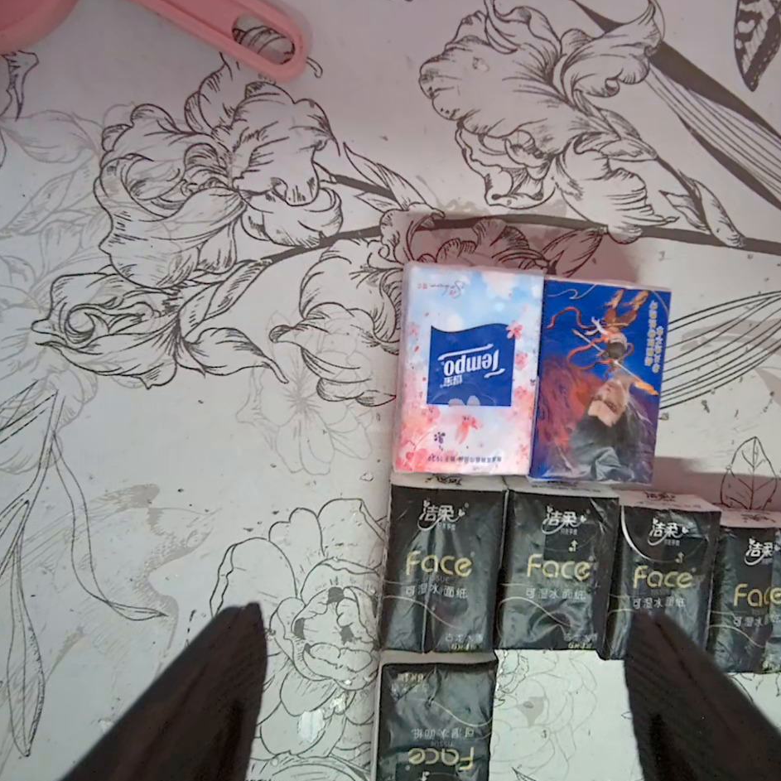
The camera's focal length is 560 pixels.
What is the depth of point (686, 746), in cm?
7.6
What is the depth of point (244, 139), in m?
0.218
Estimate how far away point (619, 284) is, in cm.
21.7
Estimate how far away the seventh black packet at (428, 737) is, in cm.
22.6
